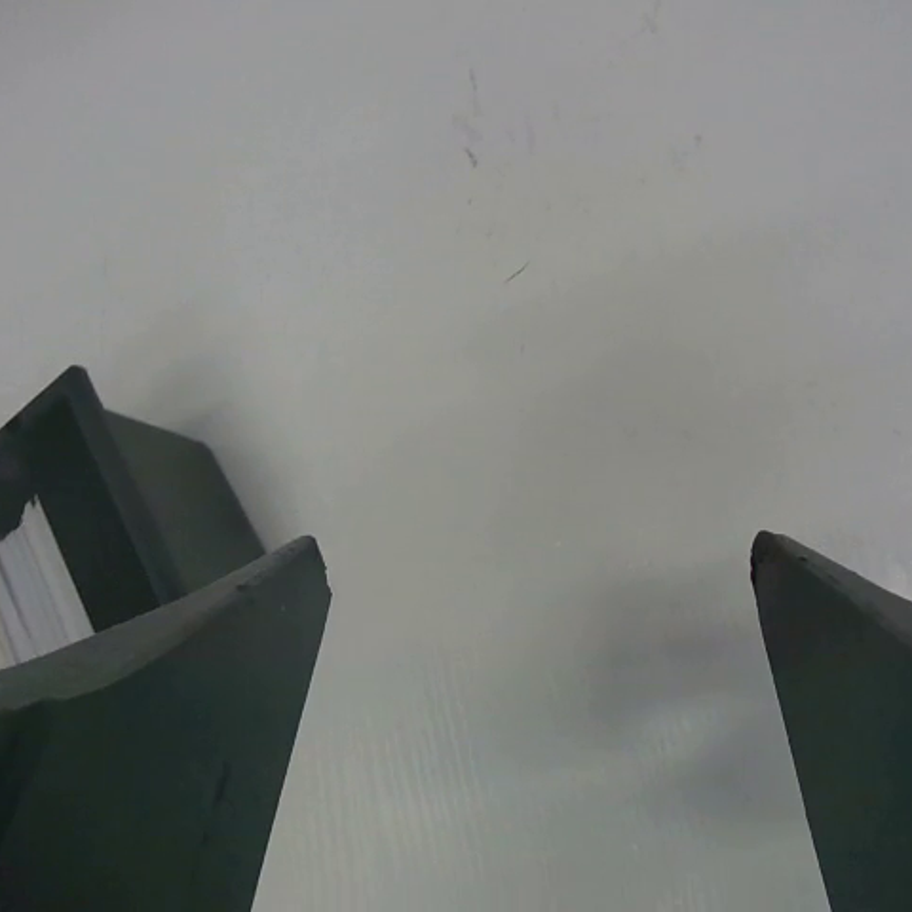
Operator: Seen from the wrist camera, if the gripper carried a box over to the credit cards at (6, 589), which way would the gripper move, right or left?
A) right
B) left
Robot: B
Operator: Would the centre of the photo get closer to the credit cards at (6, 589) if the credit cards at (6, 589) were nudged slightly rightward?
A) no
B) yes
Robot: B
